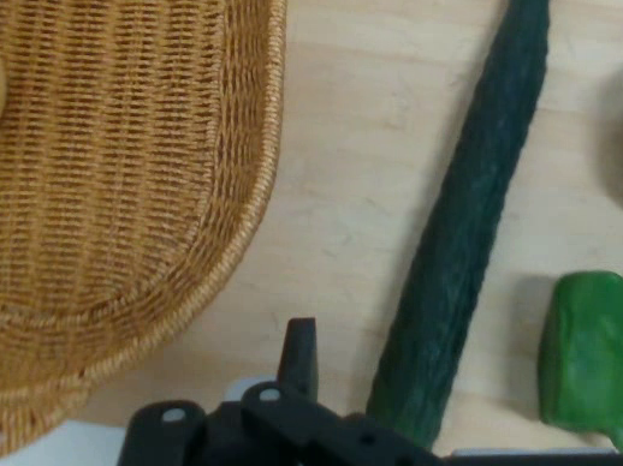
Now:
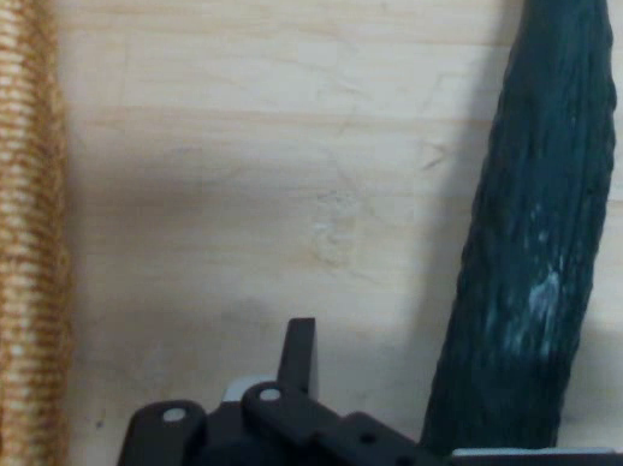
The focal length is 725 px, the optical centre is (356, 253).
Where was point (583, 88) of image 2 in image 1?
[533, 46]
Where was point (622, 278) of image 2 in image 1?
[548, 143]
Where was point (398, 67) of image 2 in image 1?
[447, 37]
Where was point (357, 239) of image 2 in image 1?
[420, 114]
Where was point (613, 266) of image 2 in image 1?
[544, 137]
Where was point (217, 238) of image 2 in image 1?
[351, 108]
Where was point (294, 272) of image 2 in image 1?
[388, 126]
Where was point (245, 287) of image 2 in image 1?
[364, 131]
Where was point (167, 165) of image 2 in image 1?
[331, 72]
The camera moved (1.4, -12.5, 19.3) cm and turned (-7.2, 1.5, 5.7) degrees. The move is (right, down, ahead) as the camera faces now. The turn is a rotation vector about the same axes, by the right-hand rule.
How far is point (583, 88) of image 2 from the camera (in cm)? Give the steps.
Match in image 1: (533, 46)
Lens distortion: small
With the camera's turn undone = (533, 46) rotated by (7.2, -1.5, -5.7) degrees = (494, -72)
Parallax in y = -72 - 88 = -160 px
Pixels from centre = -72 - 253 = -325 px
Depth = (focal length × move down - pixels from centre × move ahead) / parallax = (725 × (-12.5) - (-325) × 19.3) / (-160) = (-9062.5 - (-6272.5)) / (-160) = -2790 / (-160) = 17.4 cm
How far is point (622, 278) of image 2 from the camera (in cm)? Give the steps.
Match in image 1: (548, 143)
Lens distortion: small
With the camera's turn undone = (548, 143) rotated by (7.2, -1.5, -5.7) degrees = (516, 30)
Parallax in y = 30 - 278 = -248 px
Pixels from centre = 30 - 253 = -223 px
Depth = (focal length × move down - pixels from centre × move ahead) / parallax = (725 × (-12.5) - (-223) × 19.3) / (-248) = (-9062.5 - (-4303.9)) / (-248) = -4758.6 / (-248) = 19.2 cm
